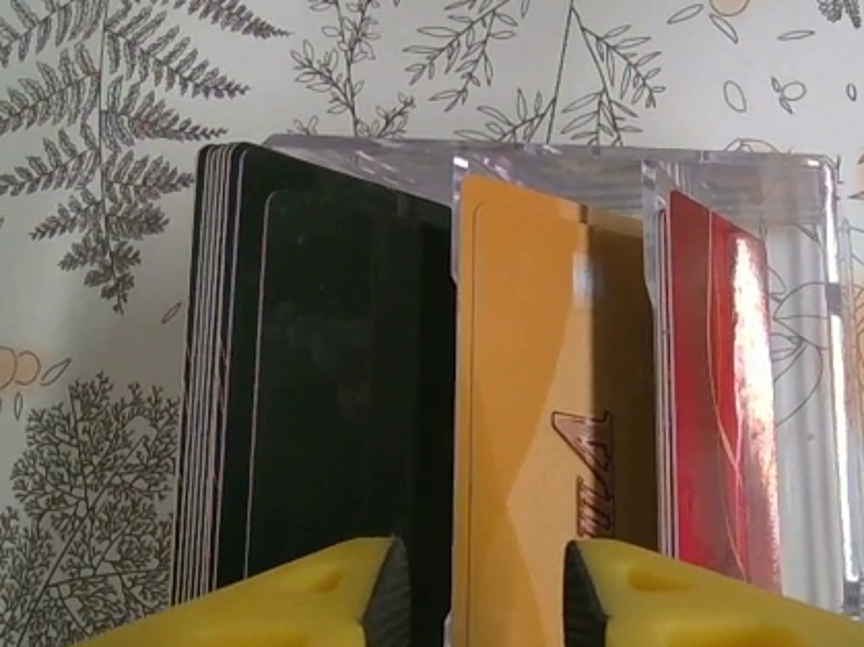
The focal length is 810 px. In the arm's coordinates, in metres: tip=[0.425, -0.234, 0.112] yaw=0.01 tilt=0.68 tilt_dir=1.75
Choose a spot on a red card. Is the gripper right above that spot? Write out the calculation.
Red card: pixel (724, 388)
Going straight down, the gripper lands at: (517, 542)
Error right in the image ≈ 0.038 m
Error up in the image ≈ 0.026 m
Image right, in the arm's axes = (cos(yaw), sin(yaw)) = (cos(0.01), sin(0.01)) = (1.000, 0.010)
Image up, in the arm's axes = (-sin(yaw), cos(yaw)) = (-0.010, 1.000)
Move = error right × image right + error up × image up = 0.038 × (1.000, 0.010) + 0.026 × (-0.010, 1.000) = (0.038, 0.026) m
New position = tip + move = (0.425, -0.234) + (0.038, 0.026) = (0.463, -0.208) m
Distance to move = √(0.038² + 0.026²) = 0.046 m
Lined up (within 0.02 m)? 0.046 ≥ 0.02, so no
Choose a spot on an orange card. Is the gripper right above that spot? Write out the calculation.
Orange card: pixel (526, 446)
Going straight down, the gripper lands at: (517, 542)
Error right in the image ≈ 0.002 m
Error up in the image ≈ 0.015 m
Image right, in the arm's axes = (cos(yaw), sin(yaw)) = (cos(0.01), sin(0.01)) = (1.000, 0.010)
Image up, in the arm's axes = (-sin(yaw), cos(yaw)) = (-0.010, 1.000)
Move = error right × image right + error up × image up = 0.002 × (1.000, 0.010) + 0.015 × (-0.010, 1.000) = (0.002, 0.015) m
New position = tip + move = (0.425, -0.234) + (0.002, 0.015) = (0.427, -0.219) m
Distance to move = √(0.002² + 0.015²) = 0.015 m
Lined up (within 0.02 m)? 0.015 < 0.02, so yes
